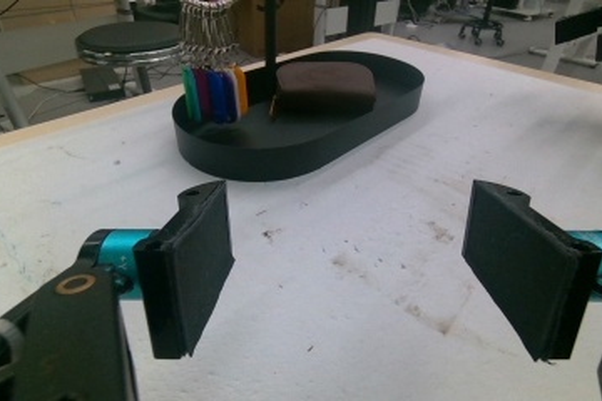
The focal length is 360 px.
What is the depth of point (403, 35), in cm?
292.2
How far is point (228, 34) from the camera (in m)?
0.299
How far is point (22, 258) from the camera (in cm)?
21.5
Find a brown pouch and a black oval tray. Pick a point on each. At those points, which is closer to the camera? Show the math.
Brown pouch: at (321, 87), depth ≈ 37.6 cm
Black oval tray: at (258, 149), depth ≈ 26.7 cm
Comparison: 26.7 < 37.6
Closer: black oval tray
